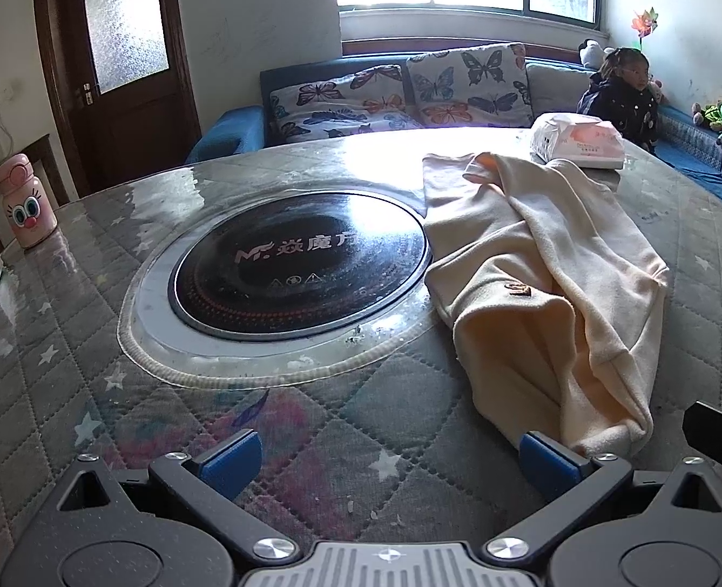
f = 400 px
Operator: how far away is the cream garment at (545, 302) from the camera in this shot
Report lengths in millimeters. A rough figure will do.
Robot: about 183mm
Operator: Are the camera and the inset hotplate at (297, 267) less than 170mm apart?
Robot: no
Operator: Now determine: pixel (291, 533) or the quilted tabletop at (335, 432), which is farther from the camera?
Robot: the quilted tabletop at (335, 432)
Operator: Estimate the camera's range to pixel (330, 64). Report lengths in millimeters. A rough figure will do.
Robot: about 1681mm
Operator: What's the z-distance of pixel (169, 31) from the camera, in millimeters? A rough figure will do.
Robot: about 1615mm
